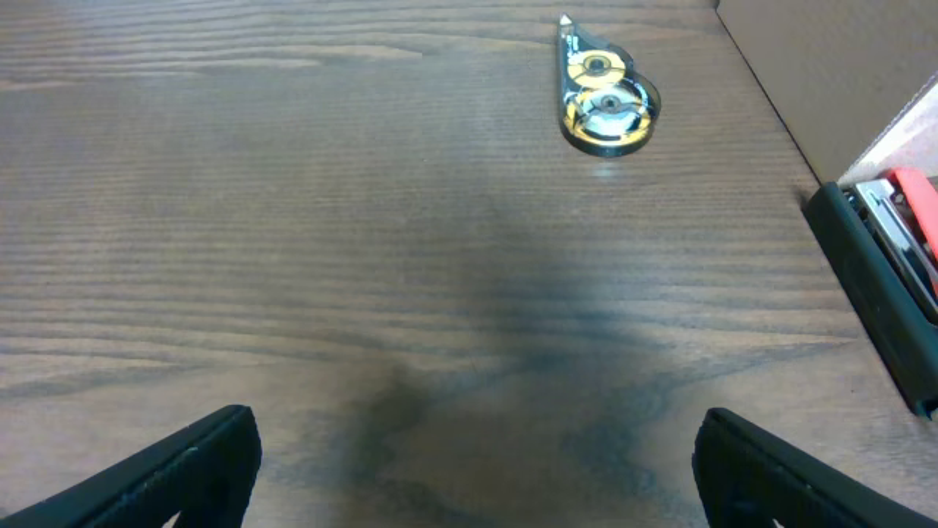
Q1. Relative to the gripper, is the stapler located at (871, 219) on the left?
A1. no

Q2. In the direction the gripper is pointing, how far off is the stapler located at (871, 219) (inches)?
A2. approximately 4.0 inches

